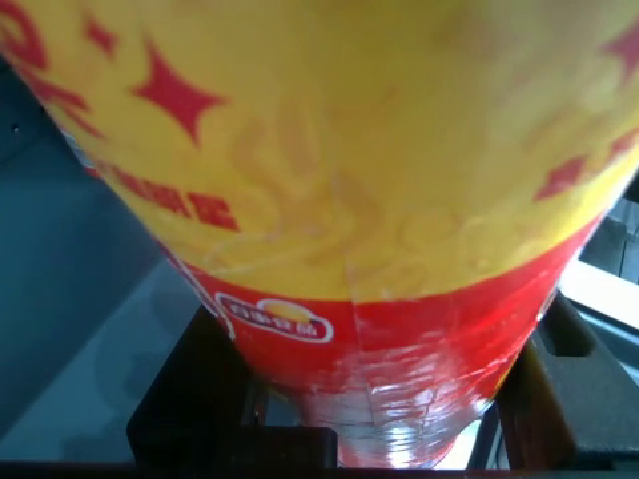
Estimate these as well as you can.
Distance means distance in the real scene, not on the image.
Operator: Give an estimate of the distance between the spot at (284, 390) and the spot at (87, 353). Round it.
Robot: ~22 centimeters
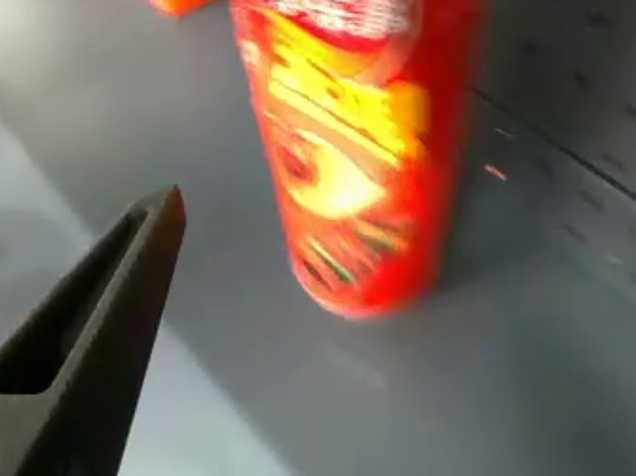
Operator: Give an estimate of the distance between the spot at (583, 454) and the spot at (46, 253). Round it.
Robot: ~28 centimeters
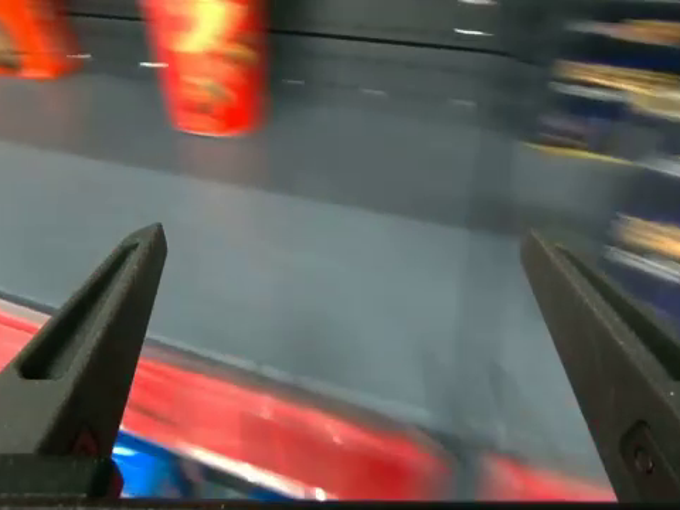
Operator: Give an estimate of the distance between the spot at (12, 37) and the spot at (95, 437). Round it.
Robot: ~50 centimeters
